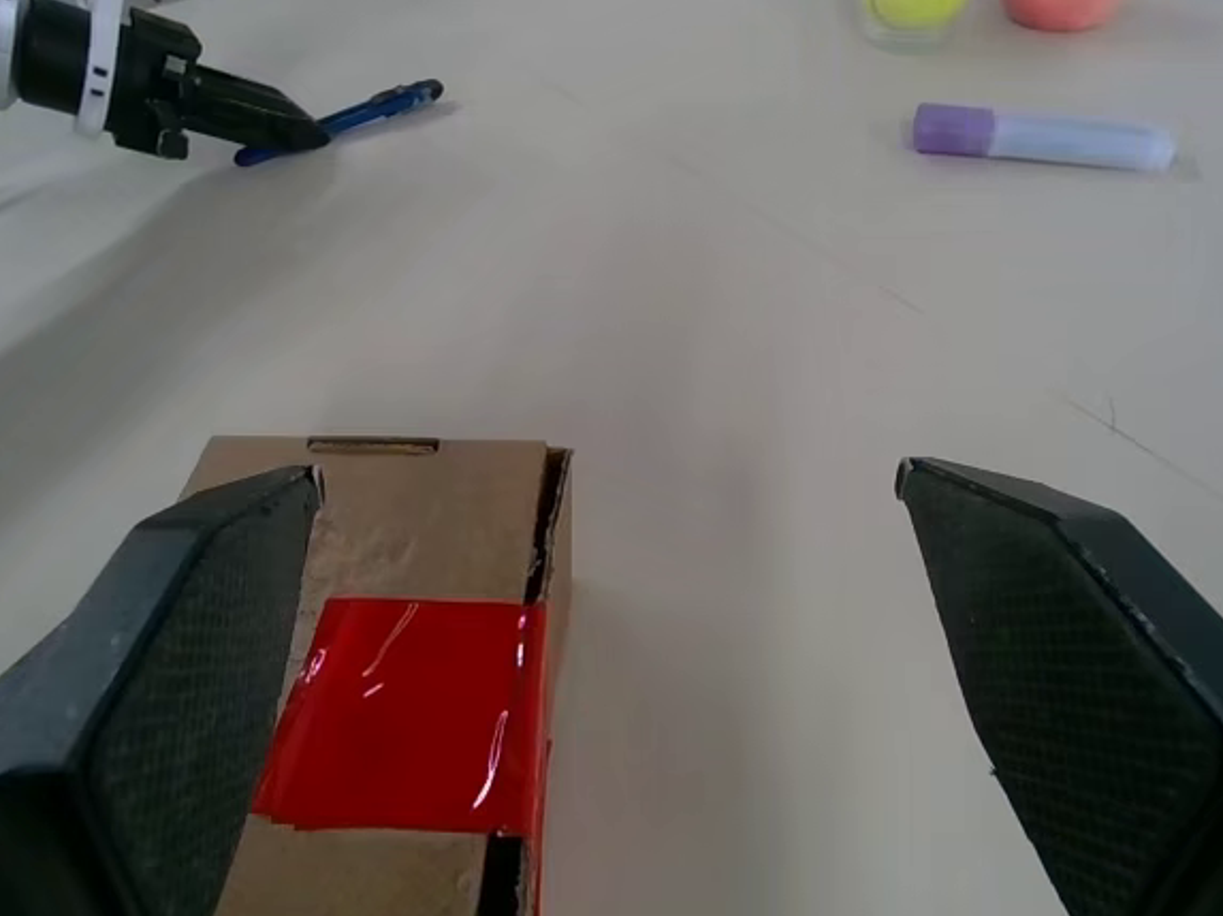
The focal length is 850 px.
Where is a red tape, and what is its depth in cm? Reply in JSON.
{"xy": [434, 754], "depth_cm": 14.4}
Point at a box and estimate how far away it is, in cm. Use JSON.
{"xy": [434, 592], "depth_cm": 17.2}
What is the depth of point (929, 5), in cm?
48.3
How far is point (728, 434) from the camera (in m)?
0.29
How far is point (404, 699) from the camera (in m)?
0.15
